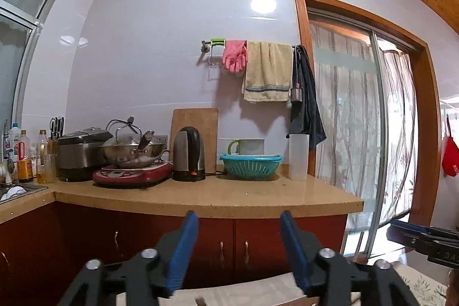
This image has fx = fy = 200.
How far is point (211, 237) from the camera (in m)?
0.543
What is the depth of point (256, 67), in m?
0.941
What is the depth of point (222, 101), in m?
1.042
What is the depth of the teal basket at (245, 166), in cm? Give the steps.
Physical size ≈ 22.3 cm
Opposite edges: (225, 166), (276, 167)
Size in the image = √((276 − 225)² + (167 − 166)²) = 51 px
Distance from the camera = focal length × physical size / size in the image = 200 × 22.3 / 51 = 87.5 cm
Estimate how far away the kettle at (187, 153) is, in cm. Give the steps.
Physical size ≈ 13.6 cm
Opposite edges: (172, 154), (204, 153)
Size in the image = √((204 − 172)² + (154 − 153)²) = 32 px
Distance from the camera = focal length × physical size / size in the image = 200 × 13.6 / 32 = 85.0 cm
